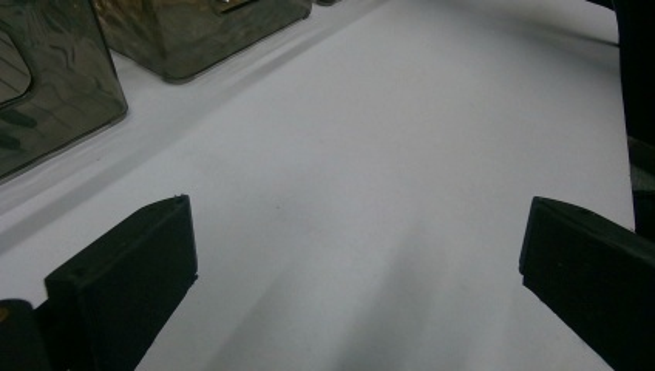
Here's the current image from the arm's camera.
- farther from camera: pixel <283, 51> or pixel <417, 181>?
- Pixel <283, 51> is further away.
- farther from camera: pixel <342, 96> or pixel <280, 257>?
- Pixel <342, 96> is further away.
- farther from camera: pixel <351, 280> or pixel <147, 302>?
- Pixel <351, 280> is further away.
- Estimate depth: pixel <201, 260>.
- The depth is 13.4 centimeters.
